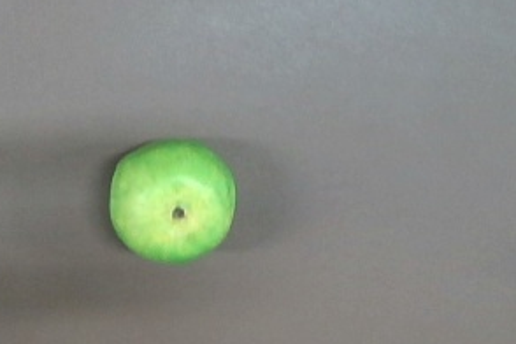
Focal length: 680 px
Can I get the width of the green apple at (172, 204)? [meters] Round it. 0.07 m wide.
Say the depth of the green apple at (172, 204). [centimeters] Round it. It's about 40 cm away.
